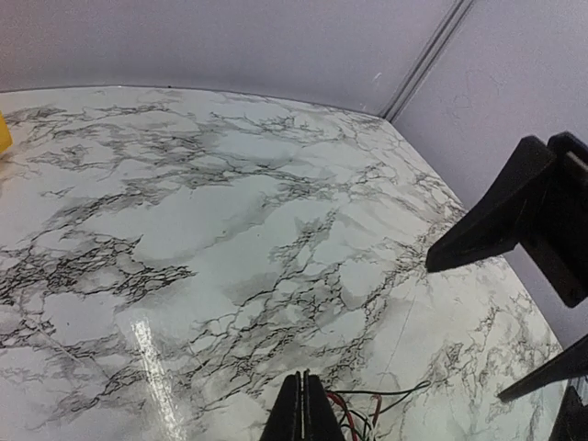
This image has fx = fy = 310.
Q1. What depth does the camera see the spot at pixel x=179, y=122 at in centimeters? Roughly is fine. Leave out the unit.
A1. 37

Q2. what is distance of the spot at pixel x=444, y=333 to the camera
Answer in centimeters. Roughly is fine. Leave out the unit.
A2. 32

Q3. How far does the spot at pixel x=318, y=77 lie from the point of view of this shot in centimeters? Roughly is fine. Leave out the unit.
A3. 57

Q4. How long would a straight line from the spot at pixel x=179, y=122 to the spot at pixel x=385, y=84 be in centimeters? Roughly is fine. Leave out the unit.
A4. 51

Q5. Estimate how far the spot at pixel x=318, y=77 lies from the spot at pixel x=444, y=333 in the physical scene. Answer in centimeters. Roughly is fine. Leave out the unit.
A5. 51

